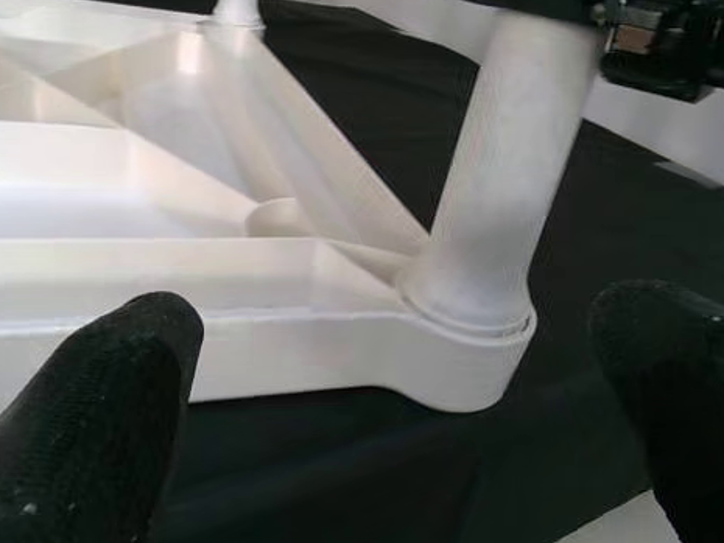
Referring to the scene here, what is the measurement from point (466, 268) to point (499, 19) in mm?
77

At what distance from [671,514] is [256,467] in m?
0.151

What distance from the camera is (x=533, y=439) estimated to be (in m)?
0.277

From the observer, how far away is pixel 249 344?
0.212m

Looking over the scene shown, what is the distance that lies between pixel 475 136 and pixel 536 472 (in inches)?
6.54

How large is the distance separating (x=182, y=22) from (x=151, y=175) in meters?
0.326

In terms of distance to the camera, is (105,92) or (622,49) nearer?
(622,49)

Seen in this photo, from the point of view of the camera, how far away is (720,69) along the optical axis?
15.4 centimetres

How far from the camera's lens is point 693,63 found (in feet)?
0.512

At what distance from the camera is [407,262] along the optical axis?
0.787 feet

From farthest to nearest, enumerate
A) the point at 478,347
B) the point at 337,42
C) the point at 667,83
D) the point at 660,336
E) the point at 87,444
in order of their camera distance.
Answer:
the point at 337,42
the point at 478,347
the point at 667,83
the point at 660,336
the point at 87,444

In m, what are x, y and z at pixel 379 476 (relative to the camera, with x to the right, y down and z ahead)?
(0.006, 0.074, 0.234)

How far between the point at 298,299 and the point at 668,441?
18.6 centimetres

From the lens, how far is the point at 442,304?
0.211 metres

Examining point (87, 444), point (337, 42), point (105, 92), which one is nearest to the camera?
point (87, 444)

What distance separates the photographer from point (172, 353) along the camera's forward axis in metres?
0.085

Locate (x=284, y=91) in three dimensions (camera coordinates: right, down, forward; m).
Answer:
(-0.053, -0.124, 0.433)

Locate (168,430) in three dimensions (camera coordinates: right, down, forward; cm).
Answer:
(-2.4, 2.0, 8.2)

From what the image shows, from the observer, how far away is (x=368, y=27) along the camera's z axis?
2.977 feet

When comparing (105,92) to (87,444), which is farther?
(105,92)

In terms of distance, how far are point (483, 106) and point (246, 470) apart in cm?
13.7

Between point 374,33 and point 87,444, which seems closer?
point 87,444

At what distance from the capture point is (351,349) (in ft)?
0.732
